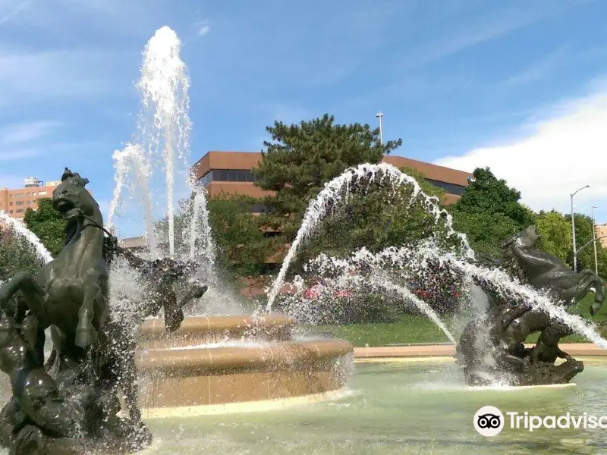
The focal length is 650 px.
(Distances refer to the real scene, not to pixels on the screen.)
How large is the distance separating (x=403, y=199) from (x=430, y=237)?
232 centimetres

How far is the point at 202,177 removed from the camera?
2278 inches

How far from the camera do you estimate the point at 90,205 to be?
16.2ft

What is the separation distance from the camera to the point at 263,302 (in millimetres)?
31763

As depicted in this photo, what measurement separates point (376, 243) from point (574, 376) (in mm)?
20301

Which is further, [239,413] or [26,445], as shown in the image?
[239,413]

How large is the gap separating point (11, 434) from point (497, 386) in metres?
5.96

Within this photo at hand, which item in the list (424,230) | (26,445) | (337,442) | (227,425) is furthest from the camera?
(424,230)

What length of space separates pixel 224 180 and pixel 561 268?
5027 centimetres

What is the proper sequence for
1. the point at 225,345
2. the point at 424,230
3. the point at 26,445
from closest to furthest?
the point at 26,445, the point at 225,345, the point at 424,230

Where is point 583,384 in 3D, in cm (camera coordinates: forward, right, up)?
(854, 368, -206)

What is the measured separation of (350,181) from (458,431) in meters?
25.0

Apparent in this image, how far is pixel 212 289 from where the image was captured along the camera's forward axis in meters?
13.2

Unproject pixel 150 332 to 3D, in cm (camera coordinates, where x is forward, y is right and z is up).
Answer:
(765, -181, -124)

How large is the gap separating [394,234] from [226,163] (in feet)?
98.4

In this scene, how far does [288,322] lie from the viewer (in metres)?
8.50

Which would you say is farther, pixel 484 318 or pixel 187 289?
pixel 484 318

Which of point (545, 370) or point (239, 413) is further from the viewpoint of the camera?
point (545, 370)

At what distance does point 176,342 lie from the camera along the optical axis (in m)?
7.79

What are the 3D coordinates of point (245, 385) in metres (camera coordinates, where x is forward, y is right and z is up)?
(7.22, -0.65, -1.76)

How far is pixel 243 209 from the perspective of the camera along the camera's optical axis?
39.7m

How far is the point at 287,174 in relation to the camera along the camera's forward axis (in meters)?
33.1

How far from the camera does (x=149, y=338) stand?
301 inches
